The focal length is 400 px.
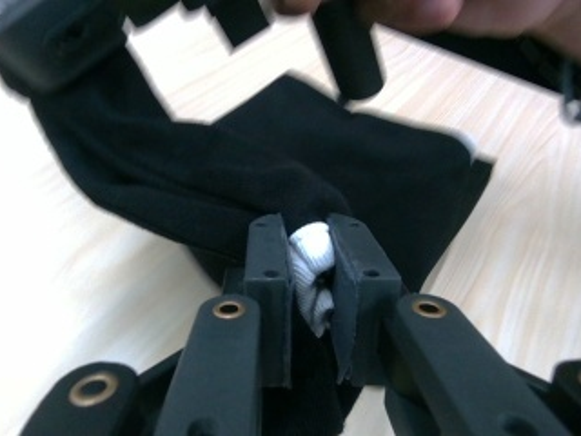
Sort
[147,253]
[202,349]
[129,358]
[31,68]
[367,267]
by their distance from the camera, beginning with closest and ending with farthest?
[202,349] → [367,267] → [31,68] → [129,358] → [147,253]

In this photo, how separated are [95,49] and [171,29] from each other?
0.36 metres

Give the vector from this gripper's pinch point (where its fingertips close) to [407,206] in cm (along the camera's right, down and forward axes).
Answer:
(8.0, -1.6, 17.5)

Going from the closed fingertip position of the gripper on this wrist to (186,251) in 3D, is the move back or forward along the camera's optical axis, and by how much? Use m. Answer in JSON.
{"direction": "forward", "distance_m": 0.133}

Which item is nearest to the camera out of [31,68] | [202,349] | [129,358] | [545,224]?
[202,349]

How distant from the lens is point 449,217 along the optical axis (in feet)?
0.94

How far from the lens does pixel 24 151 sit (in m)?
0.28

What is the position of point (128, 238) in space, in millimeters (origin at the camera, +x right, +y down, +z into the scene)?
(-104, 13, 246)

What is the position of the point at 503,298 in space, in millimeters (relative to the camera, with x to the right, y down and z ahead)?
(133, 51, 252)

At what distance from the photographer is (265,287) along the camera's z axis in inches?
2.94

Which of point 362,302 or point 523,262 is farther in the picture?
point 523,262

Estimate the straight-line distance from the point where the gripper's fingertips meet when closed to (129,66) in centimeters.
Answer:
8.6

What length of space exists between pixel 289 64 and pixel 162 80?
130 millimetres

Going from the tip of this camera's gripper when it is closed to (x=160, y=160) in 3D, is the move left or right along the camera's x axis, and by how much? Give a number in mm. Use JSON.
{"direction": "left", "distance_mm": 44}

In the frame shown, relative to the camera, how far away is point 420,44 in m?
0.47

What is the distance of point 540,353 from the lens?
230 mm

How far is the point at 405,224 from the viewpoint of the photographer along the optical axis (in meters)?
0.28

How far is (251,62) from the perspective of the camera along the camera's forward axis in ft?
1.31

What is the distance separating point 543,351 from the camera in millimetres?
231

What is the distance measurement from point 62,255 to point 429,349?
23.5 cm

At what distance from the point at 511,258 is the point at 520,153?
0.13 metres

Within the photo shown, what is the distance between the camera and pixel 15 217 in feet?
0.80

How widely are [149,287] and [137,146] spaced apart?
130 mm

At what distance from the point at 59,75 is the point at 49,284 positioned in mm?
151

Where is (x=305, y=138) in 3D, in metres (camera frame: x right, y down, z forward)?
(0.012, -0.065, 0.328)

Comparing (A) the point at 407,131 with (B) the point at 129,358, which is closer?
(B) the point at 129,358

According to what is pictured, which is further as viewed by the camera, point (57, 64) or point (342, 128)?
point (342, 128)
